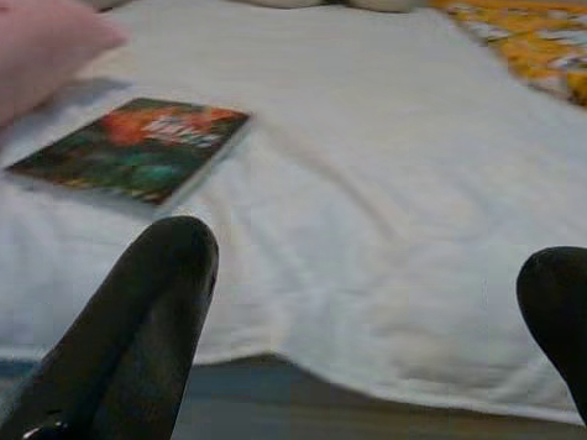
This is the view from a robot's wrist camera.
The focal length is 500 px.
The distance between the camera and the spot at pixel (365,256) comes out to 0.371 metres.
The Euclidean distance from the spot at pixel (365,256) to the spot at pixel (507,169) measures 0.209 metres.
The depth of the spot at pixel (37,30) is 0.485 metres.
Looking through the camera, the spot at pixel (25,58) is about 0.466 metres away.
Of the spot at pixel (522,226) and the spot at pixel (507,169), the one sitting further away is the spot at pixel (507,169).
